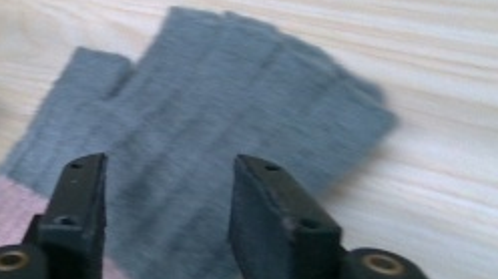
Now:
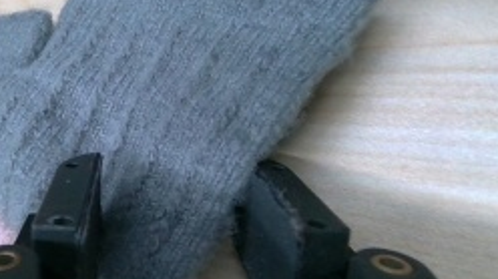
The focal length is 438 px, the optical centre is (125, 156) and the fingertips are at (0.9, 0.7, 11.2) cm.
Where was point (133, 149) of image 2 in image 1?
[191, 194]
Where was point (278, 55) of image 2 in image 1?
[313, 157]
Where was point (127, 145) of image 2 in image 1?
[187, 189]
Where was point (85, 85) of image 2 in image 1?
[159, 132]
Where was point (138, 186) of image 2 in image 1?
[191, 223]
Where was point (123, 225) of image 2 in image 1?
[175, 248]
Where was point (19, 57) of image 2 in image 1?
[100, 90]
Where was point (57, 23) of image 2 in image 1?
[134, 71]
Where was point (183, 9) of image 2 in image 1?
[246, 98]
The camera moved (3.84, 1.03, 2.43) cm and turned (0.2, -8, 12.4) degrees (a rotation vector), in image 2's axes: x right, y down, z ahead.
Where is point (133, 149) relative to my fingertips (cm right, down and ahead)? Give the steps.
Match in image 1: (191, 194)
Lens distortion: small
Corrected for the turn = (191, 194) rotated by (-0.2, 8, -12.4) degrees = (262, 174)
Disparity in x = 262 - 133 = 129 px
Pixels from centre = 262 - 125 = 137 px
Depth = (focal length × move right - pixels from centre × move ahead) / disparity = (438 × 3.84 - 137 × 2.43) / 129 = (1681.92 - 332.91) / 129 = 1349.01 / 129 = 10.5 cm
Right of the camera = (x - centre x) × depth / focal length = (133 - 125) × 10.5 / 438 = 0.2 cm
Down from the camera = (y - centre y) × depth / focal length = (149 - 156) × 10.5 / 438 = -0.2 cm
From the fingertips = (right, down, depth) - fingertips = (0.2, -0.2, 10.5) - (0.9, 0.7, 11.2) = (-0.7, -0.9, -0.7) cm
Between the fingers? maybe
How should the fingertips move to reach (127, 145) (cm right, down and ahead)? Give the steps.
Match in image 1: (187, 189)
Lens distortion: small
Corrected for the turn = (187, 189) rotated by (-0.2, 8, -12.4) degrees = (257, 170)
Disparity in x = 257 - 127 = 130 px
Pixels from centre = 257 - 125 = 132 px
Depth = (focal length × move right - pixels from centre × move ahead) / disparity = (438 × 3.84 - 132 × 2.43) / 130 = (1681.92 - 320.76) / 130 = 1361.16 / 130 = 10.5 cm
Right of the camera = (x - centre x) × depth / focal length = (127 - 125) × 10.5 / 438 = 0.0 cm
Down from the camera = (y - centre y) × depth / focal length = (145 - 156) × 10.5 / 438 = -0.3 cm
From the fingertips = (right, down, depth) - fingertips = (0.0, -0.3, 10.5) - (0.9, 0.7, 11.2) = (-0.9, -1.0, -0.7) cm
Between the fingers? maybe
